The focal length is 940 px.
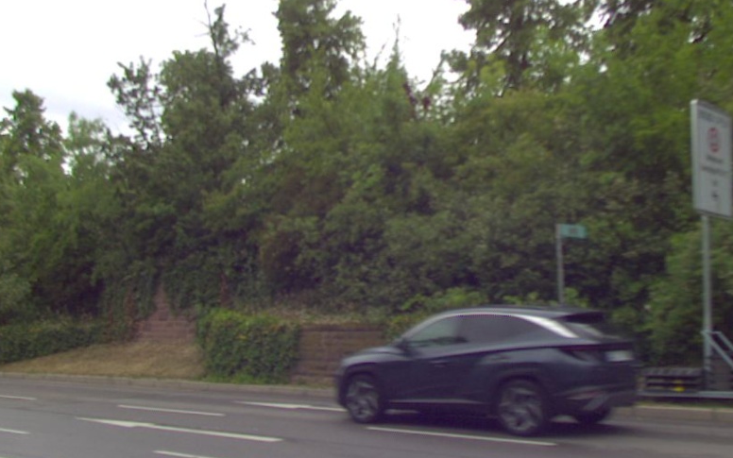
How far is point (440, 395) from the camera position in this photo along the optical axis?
12455mm

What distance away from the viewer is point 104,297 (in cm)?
2901

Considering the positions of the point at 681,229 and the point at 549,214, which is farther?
the point at 549,214

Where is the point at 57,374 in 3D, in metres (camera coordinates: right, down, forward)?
(-8.31, 3.79, 24.74)

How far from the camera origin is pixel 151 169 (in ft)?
88.7

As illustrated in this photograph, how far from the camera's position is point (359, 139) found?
20867mm

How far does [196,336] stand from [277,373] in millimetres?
3940

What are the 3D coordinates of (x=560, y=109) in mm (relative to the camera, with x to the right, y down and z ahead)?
(3767, -2248, 18794)

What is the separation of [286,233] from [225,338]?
2.79m

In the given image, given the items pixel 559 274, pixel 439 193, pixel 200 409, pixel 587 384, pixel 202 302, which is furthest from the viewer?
pixel 202 302

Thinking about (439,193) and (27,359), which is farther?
(27,359)

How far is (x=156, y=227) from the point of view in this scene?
2641 cm

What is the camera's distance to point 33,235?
30145 mm

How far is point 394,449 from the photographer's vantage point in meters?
9.94

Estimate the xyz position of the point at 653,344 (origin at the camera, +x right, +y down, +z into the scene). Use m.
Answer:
(3.28, 1.29, 10.86)

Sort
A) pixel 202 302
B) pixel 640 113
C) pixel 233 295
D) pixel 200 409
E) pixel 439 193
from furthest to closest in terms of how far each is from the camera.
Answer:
pixel 233 295, pixel 202 302, pixel 439 193, pixel 640 113, pixel 200 409

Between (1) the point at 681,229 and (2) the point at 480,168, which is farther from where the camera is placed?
(2) the point at 480,168

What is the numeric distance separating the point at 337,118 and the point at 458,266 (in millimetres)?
8838

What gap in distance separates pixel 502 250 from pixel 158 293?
12.9 metres

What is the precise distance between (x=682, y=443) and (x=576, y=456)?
1473 millimetres

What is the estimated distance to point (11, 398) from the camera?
18.0 metres

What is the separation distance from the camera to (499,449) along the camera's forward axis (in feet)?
31.8

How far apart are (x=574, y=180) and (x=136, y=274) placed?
14.9m
